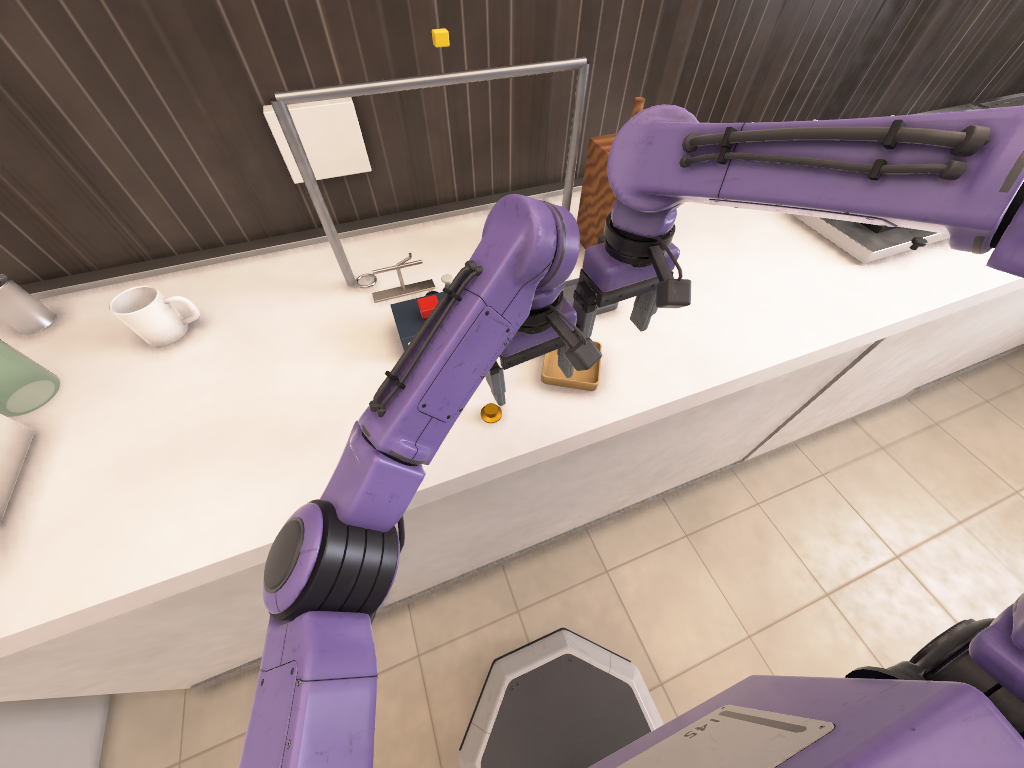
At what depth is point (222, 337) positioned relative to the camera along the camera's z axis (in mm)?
746

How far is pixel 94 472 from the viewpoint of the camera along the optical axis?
58.4 centimetres

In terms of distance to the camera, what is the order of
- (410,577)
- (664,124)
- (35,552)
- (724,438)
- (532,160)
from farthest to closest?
(724,438)
(410,577)
(532,160)
(35,552)
(664,124)

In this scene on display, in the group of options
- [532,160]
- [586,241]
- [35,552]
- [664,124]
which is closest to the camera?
[664,124]

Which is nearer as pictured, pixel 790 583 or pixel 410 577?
pixel 410 577

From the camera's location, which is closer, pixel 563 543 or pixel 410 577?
pixel 410 577

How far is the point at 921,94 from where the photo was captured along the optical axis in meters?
1.323

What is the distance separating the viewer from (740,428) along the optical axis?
3.773 ft

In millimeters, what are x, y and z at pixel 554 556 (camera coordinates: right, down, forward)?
(150, 609, 1372)

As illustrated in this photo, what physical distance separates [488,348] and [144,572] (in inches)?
21.81

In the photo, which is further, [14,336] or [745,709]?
[14,336]

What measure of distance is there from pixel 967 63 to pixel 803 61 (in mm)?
769

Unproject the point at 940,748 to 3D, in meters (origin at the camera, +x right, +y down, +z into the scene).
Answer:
(0.218, 0.185, 0.198)

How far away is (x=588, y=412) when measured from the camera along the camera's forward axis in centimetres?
65.5

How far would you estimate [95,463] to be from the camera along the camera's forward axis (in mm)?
592

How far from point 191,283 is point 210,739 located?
4.072 feet

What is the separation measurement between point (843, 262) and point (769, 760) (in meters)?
1.044

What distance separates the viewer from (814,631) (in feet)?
4.093

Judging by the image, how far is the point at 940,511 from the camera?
148.0 centimetres

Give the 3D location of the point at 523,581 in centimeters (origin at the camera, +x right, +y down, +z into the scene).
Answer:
(3.9, 67.3, 132.5)

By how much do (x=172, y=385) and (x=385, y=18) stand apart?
756mm

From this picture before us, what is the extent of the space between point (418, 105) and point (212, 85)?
0.362 metres

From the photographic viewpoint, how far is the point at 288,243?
2.952 ft
